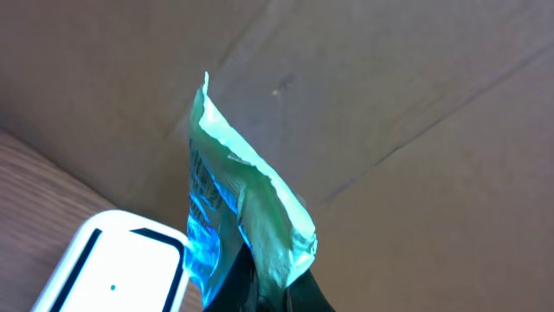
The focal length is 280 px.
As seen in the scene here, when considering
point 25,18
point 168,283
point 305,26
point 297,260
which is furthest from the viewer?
point 25,18

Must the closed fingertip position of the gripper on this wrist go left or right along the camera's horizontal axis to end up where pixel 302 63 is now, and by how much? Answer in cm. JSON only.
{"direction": "right", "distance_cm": 2.0}

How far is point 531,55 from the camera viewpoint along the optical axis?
167 millimetres

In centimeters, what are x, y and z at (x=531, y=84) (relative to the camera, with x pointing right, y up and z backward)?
(16.1, 4.4, -17.5)

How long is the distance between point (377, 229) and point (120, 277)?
212 mm

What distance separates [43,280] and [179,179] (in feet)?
0.431

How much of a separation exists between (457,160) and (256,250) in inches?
7.69

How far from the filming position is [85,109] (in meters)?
0.257

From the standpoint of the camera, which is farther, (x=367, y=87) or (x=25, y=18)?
(x=25, y=18)

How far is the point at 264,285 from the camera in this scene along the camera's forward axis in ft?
0.247

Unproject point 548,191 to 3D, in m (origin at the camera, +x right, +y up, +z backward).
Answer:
(0.203, -0.028, -0.207)

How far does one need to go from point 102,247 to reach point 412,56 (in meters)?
0.243

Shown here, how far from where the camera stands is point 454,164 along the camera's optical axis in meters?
0.211

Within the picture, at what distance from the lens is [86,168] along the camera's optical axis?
0.956 feet

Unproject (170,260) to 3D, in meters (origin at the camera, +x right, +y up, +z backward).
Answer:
(-0.080, -0.080, -0.213)

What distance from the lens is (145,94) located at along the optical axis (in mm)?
235

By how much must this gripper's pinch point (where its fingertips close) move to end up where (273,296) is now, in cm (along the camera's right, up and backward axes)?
(0.0, -0.3, 2.0)

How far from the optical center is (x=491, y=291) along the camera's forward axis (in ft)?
0.870

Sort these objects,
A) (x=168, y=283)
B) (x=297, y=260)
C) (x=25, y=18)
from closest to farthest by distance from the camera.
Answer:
(x=297, y=260), (x=168, y=283), (x=25, y=18)

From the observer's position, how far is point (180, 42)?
20.8cm

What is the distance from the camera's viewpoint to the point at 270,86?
210 millimetres

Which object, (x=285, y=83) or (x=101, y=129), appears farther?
(x=101, y=129)

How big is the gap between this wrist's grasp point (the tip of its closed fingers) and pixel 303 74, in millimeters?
142

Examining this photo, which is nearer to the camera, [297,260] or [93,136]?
[297,260]

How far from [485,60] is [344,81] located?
86mm

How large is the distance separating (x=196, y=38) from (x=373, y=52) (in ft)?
0.409

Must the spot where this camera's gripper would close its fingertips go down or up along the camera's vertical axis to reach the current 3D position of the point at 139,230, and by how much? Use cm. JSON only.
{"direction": "down", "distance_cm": 2.2}
